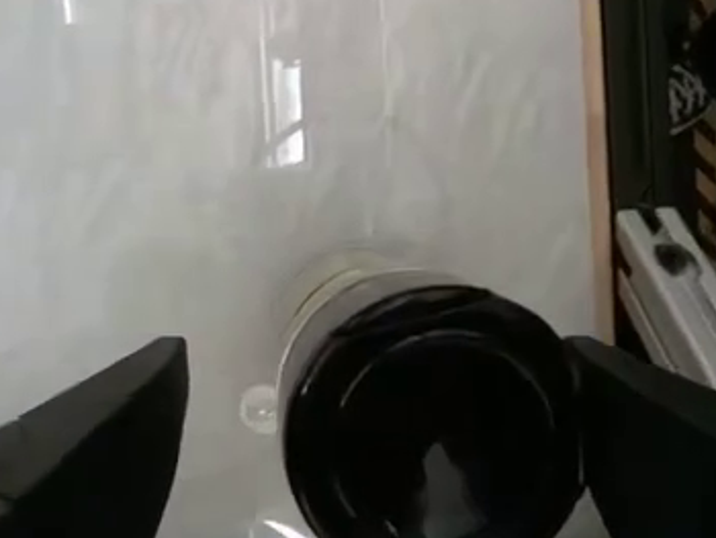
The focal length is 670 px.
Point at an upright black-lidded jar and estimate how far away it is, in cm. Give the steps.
Position in the image: (432, 436)
Edges: (289, 476), (575, 404)
Apparent size = sqrt((575 - 289)^2 + (476 - 404)^2) = 295 px
Actual size: about 4.2 cm
Distance from the camera = focal length * actual size / apparent size = 670 * 4.2 / 295 = 9.5 cm
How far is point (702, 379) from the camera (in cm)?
17.3
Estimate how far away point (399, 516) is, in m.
0.10
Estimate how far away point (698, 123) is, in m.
1.03
